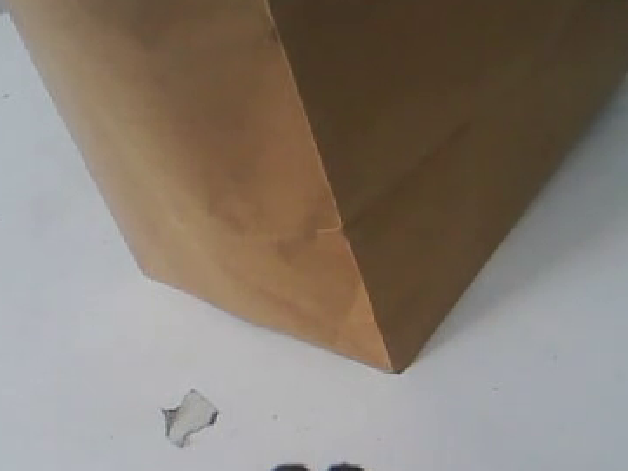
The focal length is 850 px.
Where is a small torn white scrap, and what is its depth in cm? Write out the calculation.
Location: (193, 416)
Edges: (166, 433), (209, 401)
Size in pixels = √((209 − 166)² + (433 − 401)²) = 54 px
Physical size ≈ 2.0 cm
Distance from the camera = focal length × physical size / size in pixels = 850 × 2.0 / 54 = 31.5 cm
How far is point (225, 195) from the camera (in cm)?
28.4
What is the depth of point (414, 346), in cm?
30.9
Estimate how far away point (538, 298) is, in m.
0.32
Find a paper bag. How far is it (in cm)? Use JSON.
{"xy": [317, 112], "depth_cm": 23.7}
